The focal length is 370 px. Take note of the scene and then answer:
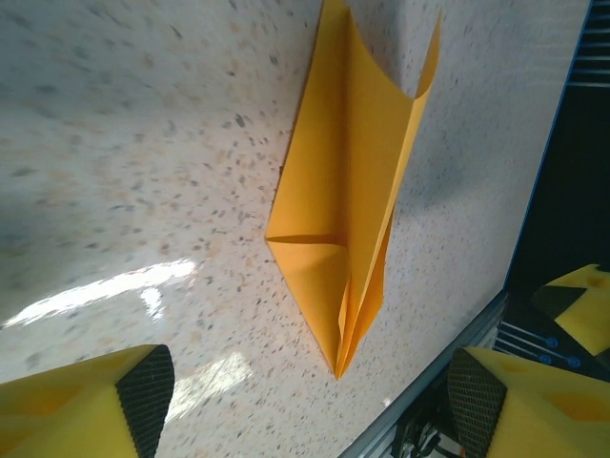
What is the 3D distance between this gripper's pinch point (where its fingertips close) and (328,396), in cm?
17.7

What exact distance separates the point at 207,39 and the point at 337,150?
0.080 meters

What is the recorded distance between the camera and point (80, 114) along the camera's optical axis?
0.095m

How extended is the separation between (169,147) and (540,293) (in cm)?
21.7

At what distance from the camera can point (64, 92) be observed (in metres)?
0.091

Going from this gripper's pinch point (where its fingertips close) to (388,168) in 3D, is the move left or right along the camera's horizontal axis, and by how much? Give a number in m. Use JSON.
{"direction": "right", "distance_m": 0.027}

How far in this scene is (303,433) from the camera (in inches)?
9.42

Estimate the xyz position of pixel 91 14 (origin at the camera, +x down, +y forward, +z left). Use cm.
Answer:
(-5.3, 9.1, 5.3)

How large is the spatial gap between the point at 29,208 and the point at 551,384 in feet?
0.404

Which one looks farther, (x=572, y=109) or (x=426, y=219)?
(x=572, y=109)

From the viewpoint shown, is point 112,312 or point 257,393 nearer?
point 112,312

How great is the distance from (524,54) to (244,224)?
35.1 centimetres

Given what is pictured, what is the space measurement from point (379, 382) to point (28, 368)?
0.894 ft

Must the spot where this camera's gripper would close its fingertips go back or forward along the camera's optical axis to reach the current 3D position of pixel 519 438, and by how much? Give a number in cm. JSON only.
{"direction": "back", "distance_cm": 2.9}

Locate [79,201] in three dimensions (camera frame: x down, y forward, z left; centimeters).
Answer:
(-0.7, 10.1, 6.2)

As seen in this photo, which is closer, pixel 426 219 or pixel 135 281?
pixel 135 281

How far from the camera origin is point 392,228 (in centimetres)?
24.9

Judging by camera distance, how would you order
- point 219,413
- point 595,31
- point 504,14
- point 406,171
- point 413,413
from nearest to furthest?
point 219,413, point 406,171, point 504,14, point 413,413, point 595,31

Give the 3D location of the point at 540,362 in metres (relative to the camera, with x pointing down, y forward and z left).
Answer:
(0.245, 0.675, -0.434)

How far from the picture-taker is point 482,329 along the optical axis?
1.973 feet

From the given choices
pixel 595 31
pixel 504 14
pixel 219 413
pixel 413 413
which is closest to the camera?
pixel 219 413

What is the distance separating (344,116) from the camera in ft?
0.552

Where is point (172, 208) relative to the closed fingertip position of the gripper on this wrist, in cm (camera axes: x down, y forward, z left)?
(-4.1, 3.0, 4.5)

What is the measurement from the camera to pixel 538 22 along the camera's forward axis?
1.164 feet

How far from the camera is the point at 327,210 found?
184 mm

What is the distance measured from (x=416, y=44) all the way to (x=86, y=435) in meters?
0.220

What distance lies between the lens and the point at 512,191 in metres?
0.477
